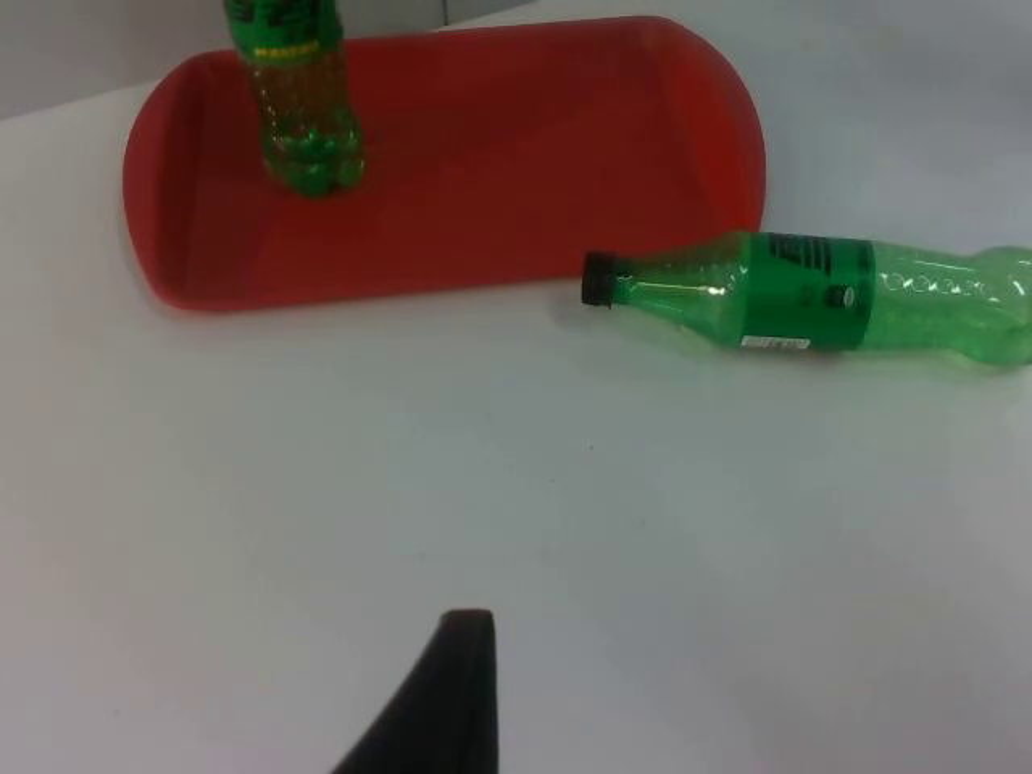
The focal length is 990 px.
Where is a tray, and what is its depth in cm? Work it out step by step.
Pixel: (532, 162)
Edges: (123, 191), (760, 131)
Span in pixels = √((760 − 123)² + (191 − 131)²) = 640 px
Physical span ≈ 38.0 cm
Distance = focal length × physical span ÷ span in pixels = 990 × 38.0 ÷ 640 = 58.8 cm
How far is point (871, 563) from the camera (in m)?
0.447
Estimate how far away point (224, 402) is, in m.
0.510
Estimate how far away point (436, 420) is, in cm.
50.1
